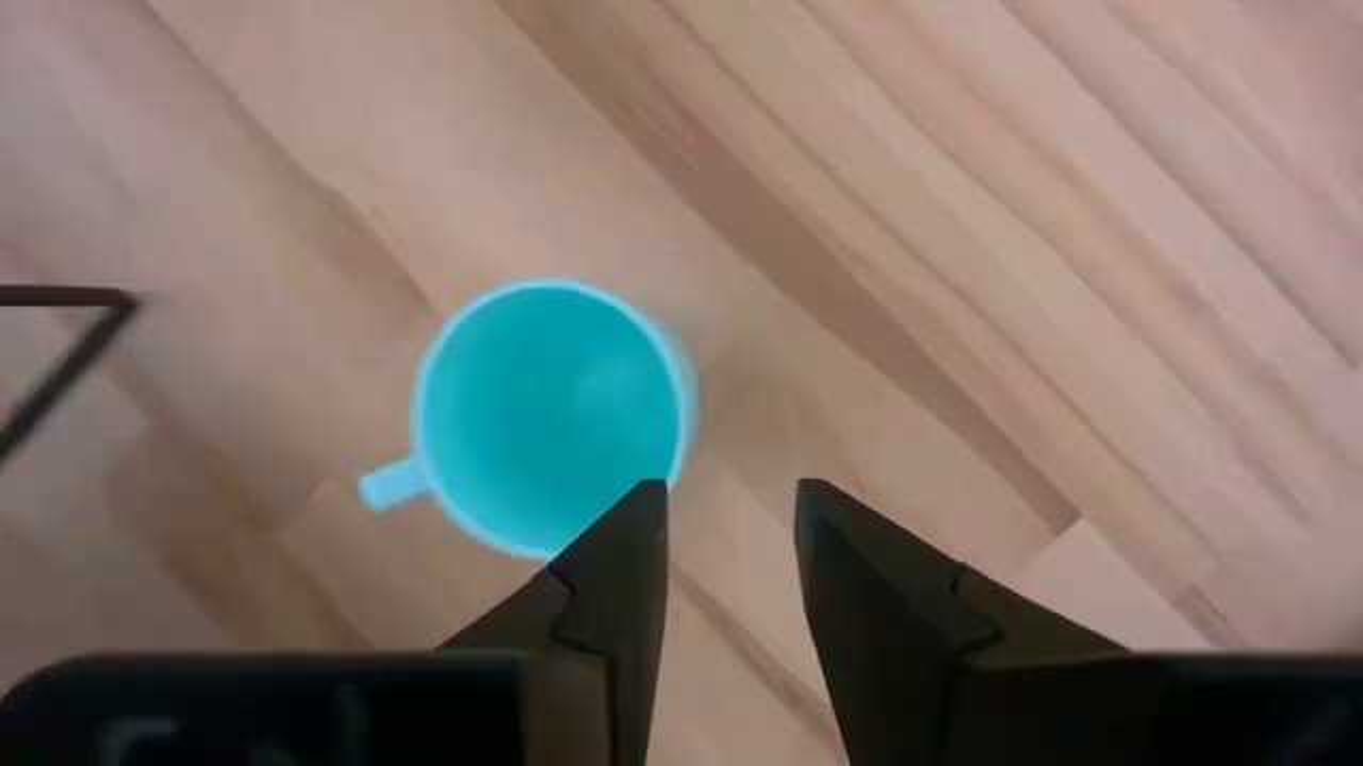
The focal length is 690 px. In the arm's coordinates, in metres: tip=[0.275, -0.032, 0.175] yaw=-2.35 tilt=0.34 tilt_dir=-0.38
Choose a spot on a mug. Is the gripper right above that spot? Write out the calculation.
Mug: at (550, 418)
Going straight down, the gripper lands at: (763, 412)
Offset right in the picture ≈ -0.091 m
Offset up in the picture ≈ -0.003 m
Picture right, in the arm's axes = (cos(yaw), sin(yaw)) = (cos(-2.35), sin(-2.35)) = (-0.703, -0.711)
Picture up, in the arm's axes = (-sin(yaw), cos(yaw)) = (0.711, -0.703)
Move = offset right * picture right + offset up * picture up = -0.091 * (-0.703, -0.711) + (-0.003) * (0.711, -0.703) = (0.062, 0.067) m
New position = tip + move = (0.275, -0.032) + (0.062, 0.067) = (0.337, 0.035) m
Length of the move = sqrt(0.062^2 + 0.067^2) = 0.091 m
Lined up (within 0.02 m)? 0.091 >= 0.02, so no
